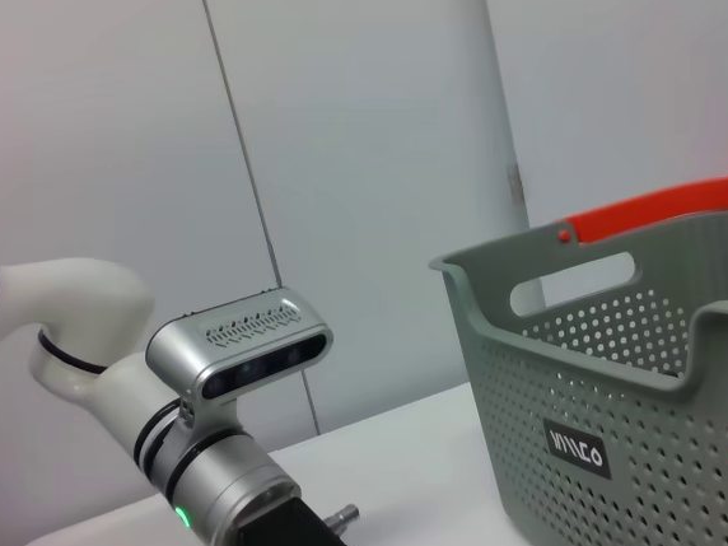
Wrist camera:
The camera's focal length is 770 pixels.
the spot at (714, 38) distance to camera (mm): 592
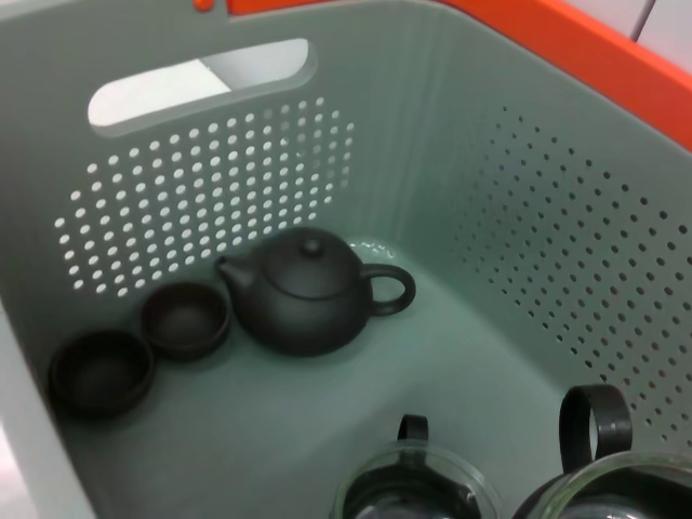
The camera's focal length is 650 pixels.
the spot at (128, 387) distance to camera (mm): 343
